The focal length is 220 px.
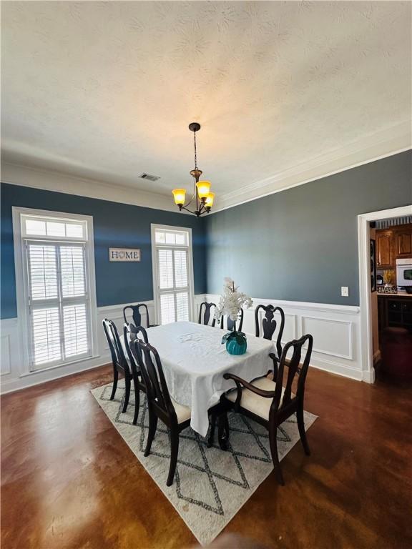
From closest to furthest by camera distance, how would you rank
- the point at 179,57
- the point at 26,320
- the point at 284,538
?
the point at 284,538 → the point at 179,57 → the point at 26,320

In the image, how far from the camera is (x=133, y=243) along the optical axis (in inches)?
163

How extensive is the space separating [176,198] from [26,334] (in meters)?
2.82

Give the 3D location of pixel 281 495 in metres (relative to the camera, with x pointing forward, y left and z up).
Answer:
(1.50, -0.51, -1.50)

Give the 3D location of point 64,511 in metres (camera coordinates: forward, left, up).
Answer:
(1.46, 0.94, -1.57)

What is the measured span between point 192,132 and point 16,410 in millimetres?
3797

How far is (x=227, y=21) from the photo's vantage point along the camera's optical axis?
1.37 metres

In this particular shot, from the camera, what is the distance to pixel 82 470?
1.76 metres

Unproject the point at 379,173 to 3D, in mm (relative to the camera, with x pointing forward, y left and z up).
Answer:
(2723, -2141, 1249)

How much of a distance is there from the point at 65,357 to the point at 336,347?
4.05 m

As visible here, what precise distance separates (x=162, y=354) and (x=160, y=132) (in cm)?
238

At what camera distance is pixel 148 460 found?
1.83m

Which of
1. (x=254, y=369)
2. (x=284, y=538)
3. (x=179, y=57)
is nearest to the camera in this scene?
(x=284, y=538)

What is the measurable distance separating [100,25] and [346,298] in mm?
3626

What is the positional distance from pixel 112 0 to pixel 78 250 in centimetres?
301

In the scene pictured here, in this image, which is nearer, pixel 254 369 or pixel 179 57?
pixel 179 57

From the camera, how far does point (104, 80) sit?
1.75 meters

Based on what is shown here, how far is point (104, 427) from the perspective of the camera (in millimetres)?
2256

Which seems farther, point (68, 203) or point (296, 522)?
point (68, 203)

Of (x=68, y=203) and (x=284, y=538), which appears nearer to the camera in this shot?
(x=284, y=538)

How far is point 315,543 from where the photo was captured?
4.04ft

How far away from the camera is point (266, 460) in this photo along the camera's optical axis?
70.0 inches

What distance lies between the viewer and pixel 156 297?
4.41 metres
